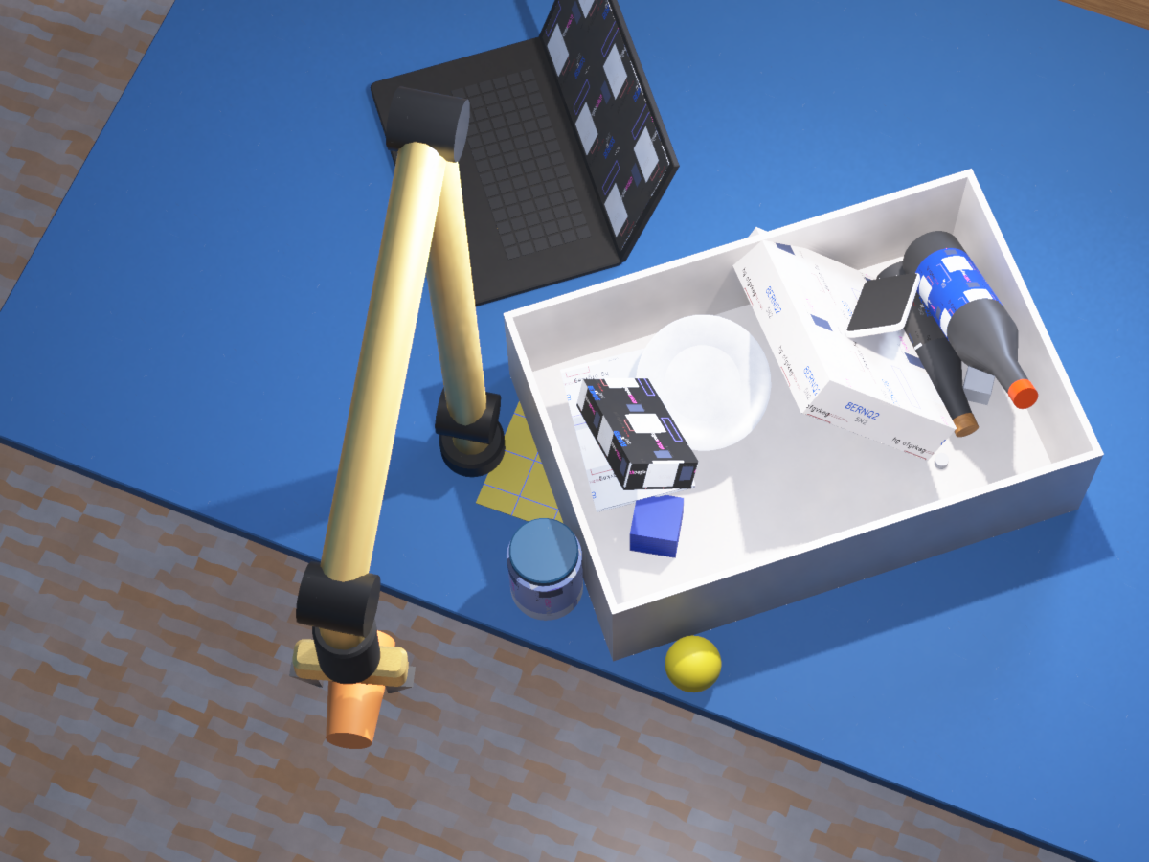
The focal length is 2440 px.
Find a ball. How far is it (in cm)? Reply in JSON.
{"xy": [692, 664], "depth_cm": 283.1}
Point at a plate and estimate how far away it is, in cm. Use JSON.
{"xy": [709, 379], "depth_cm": 292.8}
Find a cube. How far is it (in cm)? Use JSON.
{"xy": [978, 386], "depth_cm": 299.7}
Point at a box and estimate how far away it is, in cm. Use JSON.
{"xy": [835, 363], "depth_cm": 278.6}
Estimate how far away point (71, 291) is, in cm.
311.5
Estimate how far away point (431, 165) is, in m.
2.293
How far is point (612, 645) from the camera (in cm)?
285.1
